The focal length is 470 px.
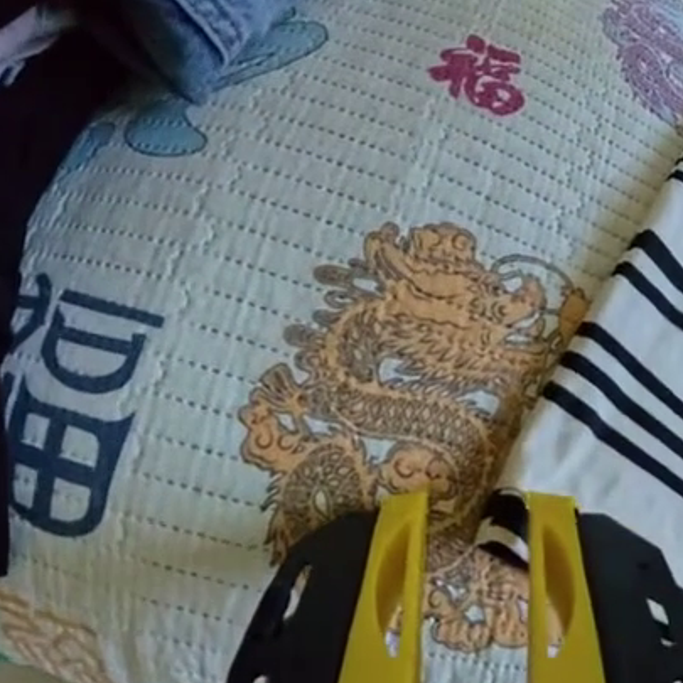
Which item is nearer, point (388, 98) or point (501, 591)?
point (501, 591)

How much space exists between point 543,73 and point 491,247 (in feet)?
0.35

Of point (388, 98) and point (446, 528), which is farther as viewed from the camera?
point (388, 98)

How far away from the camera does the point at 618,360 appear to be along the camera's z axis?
0.17 meters

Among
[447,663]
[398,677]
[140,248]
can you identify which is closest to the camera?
[398,677]

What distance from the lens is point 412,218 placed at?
18.6 centimetres

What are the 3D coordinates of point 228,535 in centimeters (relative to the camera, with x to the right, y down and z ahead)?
(-3.9, 5.9, 14.4)

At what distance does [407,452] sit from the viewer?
161 millimetres

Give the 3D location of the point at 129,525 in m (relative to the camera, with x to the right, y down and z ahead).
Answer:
(-0.072, 0.054, 0.143)

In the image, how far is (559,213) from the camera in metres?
0.20

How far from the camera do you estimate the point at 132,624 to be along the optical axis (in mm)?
138

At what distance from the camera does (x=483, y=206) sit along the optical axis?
19.1 cm

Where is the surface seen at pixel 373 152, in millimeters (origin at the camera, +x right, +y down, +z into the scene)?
(10, -77, 191)

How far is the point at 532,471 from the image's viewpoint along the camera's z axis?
0.15 metres

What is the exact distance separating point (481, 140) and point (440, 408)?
12.0 centimetres

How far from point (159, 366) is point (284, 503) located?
0.204 feet

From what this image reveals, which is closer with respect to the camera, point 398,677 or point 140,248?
point 398,677

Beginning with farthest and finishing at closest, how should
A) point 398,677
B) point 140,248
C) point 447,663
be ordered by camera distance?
point 140,248 → point 447,663 → point 398,677

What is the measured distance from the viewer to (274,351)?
0.17 m

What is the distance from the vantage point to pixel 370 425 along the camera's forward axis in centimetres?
16.2

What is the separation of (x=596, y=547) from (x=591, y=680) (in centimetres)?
3.4

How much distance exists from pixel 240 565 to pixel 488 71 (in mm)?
231

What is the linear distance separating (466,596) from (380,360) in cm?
9.1
